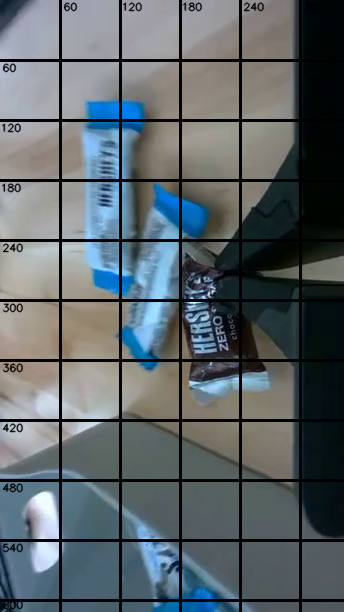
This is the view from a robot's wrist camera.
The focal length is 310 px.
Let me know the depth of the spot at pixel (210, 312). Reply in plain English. Measured from the camera, the spot at pixel (210, 312) is 113 mm away.
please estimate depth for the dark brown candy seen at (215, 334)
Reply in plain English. Along the camera's viewing axis, the dark brown candy seen at (215, 334) is 114 mm out.
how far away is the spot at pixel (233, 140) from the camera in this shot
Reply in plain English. Looking through the camera, the spot at pixel (233, 140) is about 122 mm away.
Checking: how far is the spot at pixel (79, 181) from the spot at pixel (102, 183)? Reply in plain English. The estimated distance from the spot at pixel (102, 183) to the spot at pixel (79, 181) is 46 mm.
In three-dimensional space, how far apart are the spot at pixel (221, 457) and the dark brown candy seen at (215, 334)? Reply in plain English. The segment joining the spot at pixel (221, 457) and the dark brown candy seen at (215, 334) has a length of 84 mm.
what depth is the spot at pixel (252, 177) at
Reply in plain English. Measured from the camera, the spot at pixel (252, 177) is 121 mm away.
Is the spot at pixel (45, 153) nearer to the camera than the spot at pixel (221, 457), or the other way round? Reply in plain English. Depth-wise, of the spot at pixel (221, 457) and the spot at pixel (45, 153), the nearer is the spot at pixel (221, 457).
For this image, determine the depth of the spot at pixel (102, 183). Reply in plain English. The depth of the spot at pixel (102, 183) is 152 mm.
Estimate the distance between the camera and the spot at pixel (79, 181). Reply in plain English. In camera coordinates, the spot at pixel (79, 181) has a depth of 188 mm.
